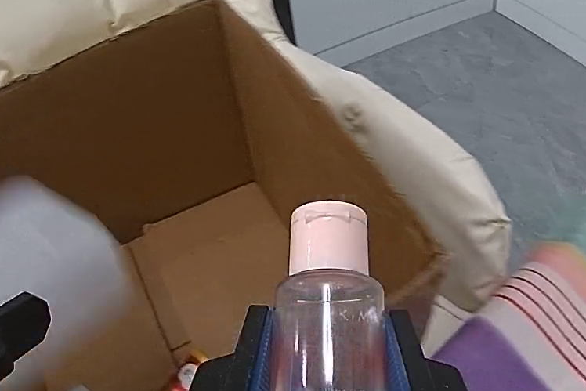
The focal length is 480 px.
The straight-line distance between the pink cap at (x=326, y=229) and the cardboard box at (x=178, y=130) is 32.5 centimeters.
The width of the pink cap is 1.9 centimeters.
